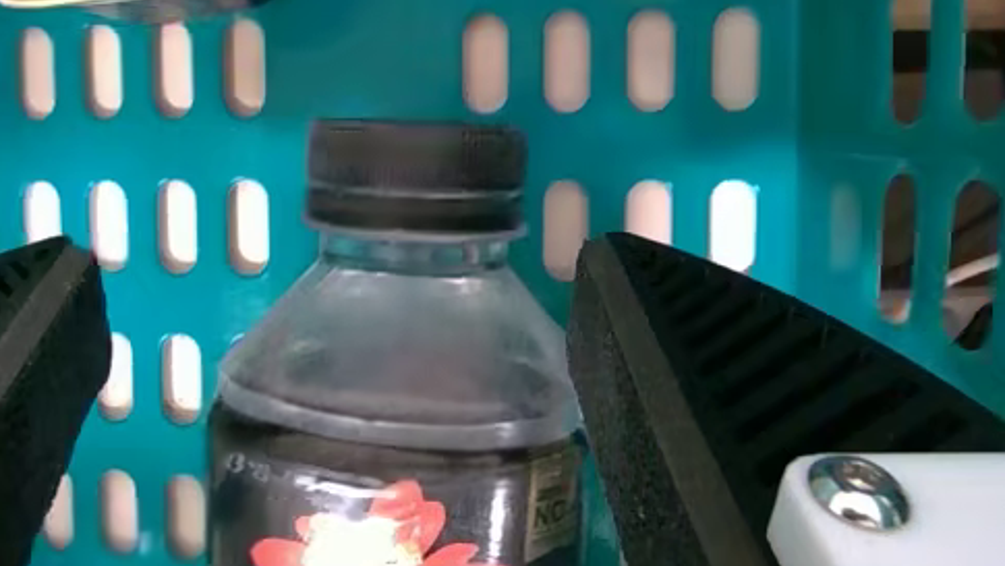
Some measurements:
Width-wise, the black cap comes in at 18 millimeters.
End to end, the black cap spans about 38 millimeters.
